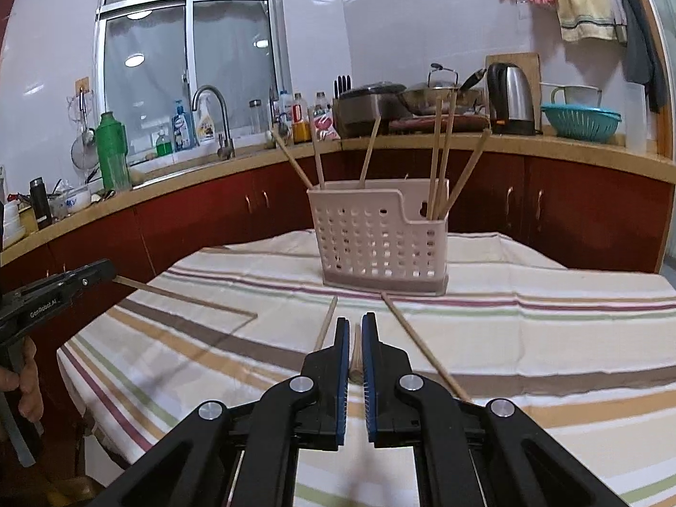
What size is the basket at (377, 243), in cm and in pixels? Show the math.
Actual size ≈ 15.5 cm
Edge pixels: (376, 180), (378, 291)
Size in pixels = √((378 − 376)² + (291 − 180)²) = 111 px
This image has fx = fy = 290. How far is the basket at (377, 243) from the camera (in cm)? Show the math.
Depth = focal length × actual size ÷ size in pixels = 290 × 15.5 ÷ 111 = 40.5 cm
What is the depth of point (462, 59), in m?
1.073
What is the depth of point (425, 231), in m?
0.347
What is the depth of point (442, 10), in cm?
100.8
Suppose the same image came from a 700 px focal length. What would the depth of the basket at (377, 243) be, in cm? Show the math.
Depth = focal length × actual size ÷ size in pixels = 700 × 15.5 ÷ 111 = 97.7 cm
